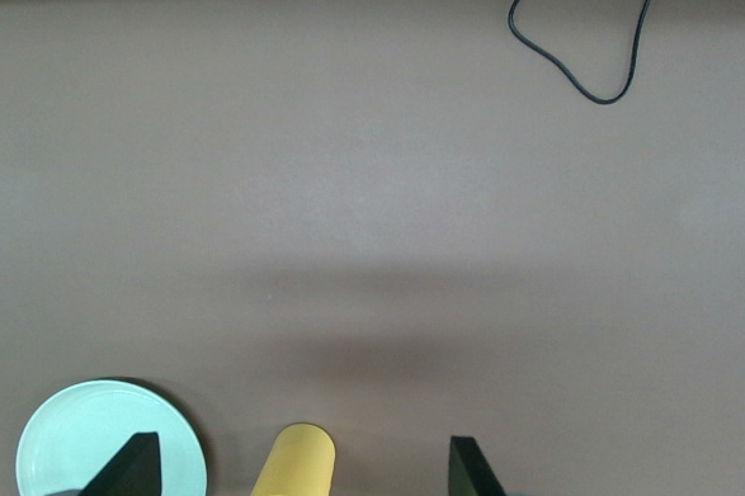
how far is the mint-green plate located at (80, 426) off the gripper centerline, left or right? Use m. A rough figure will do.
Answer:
left 0.26 m
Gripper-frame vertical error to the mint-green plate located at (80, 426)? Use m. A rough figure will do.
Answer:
down 0.14 m
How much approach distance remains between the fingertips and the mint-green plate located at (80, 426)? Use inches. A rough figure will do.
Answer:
13 in
